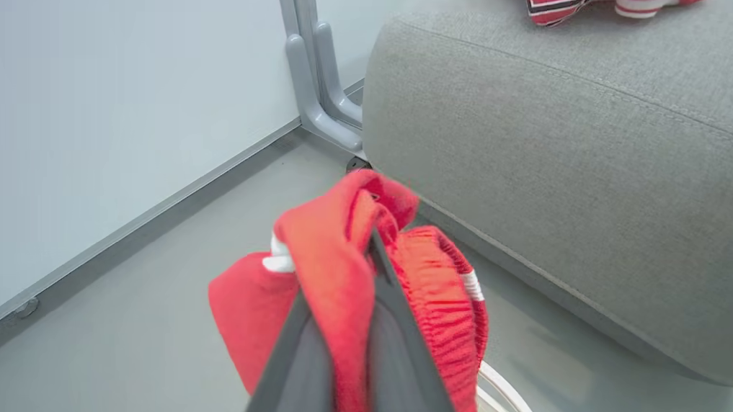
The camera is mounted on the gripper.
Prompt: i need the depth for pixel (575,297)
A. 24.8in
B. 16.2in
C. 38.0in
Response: B. 16.2in

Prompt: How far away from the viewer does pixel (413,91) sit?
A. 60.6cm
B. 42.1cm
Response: B. 42.1cm

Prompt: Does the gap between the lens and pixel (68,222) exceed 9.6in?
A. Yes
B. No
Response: A. Yes

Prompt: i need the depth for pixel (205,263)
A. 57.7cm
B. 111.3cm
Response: A. 57.7cm

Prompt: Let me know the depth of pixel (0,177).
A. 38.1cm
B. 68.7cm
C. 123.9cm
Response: A. 38.1cm

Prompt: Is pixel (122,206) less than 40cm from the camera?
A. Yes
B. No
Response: B. No

